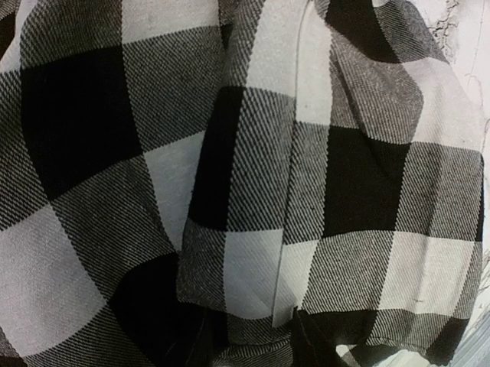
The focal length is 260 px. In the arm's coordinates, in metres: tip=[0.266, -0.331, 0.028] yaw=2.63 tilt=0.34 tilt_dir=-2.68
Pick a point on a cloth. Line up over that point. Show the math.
Cloth: at (222, 166)
Spot straight below the gripper: (252, 322)
Gap right in the picture ≈ -0.008 m
Gap up in the picture ≈ 0.061 m
Picture right, in the arm's axes = (cos(yaw), sin(yaw)) = (cos(2.63), sin(2.63)) = (-0.872, 0.490)
Picture up, in the arm's axes = (-sin(yaw), cos(yaw)) = (-0.490, -0.872)
Move = gap right * picture right + gap up * picture up = -0.008 * (-0.872, 0.490) + 0.061 * (-0.490, -0.872) = (-0.023, -0.057) m
Goal = tip + move = (0.266, -0.331) + (-0.023, -0.057) = (0.243, -0.388) m
Distance to move = sqrt((-0.023)^2 + (-0.057)^2) = 0.061 m
Already lined up (within 0.02 m)? 0.061 >= 0.02, so no
